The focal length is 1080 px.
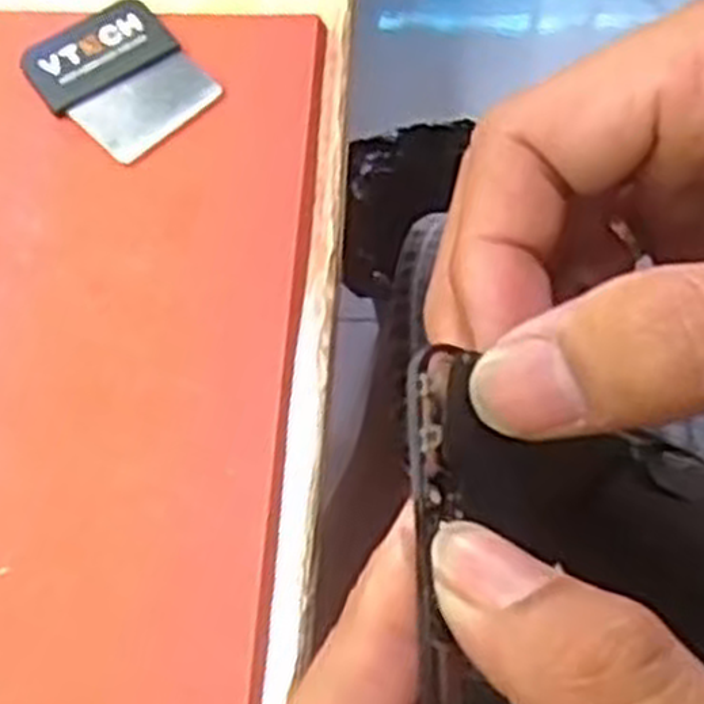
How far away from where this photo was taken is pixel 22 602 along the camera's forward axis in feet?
0.76

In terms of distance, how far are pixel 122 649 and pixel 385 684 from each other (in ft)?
0.30

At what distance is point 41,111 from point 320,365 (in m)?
0.11

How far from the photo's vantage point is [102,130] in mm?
289

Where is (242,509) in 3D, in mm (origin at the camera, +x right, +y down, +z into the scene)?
(-25, 35, 241)

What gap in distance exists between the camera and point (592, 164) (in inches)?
7.26

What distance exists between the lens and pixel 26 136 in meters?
0.29

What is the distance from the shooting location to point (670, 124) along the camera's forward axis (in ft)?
0.58

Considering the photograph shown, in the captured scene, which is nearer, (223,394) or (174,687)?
(174,687)

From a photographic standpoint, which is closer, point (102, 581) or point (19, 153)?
point (102, 581)

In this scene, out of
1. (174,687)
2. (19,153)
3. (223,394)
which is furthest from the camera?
(19,153)

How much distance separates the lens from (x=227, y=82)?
0.30 metres

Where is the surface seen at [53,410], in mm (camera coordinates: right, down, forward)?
(-70, 14, 251)

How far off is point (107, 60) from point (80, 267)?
0.213ft

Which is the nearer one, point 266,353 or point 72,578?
point 72,578

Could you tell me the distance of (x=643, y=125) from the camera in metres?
0.18

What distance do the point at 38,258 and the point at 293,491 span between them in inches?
3.55

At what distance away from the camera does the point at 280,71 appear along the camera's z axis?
30.0cm

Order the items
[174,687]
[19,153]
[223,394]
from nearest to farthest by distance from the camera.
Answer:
[174,687] → [223,394] → [19,153]

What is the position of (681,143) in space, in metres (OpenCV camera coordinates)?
(0.054, -0.034, 0.181)

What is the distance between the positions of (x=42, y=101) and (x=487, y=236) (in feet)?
0.52

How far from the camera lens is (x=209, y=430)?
9.81 inches

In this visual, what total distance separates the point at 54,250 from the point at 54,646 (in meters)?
0.10
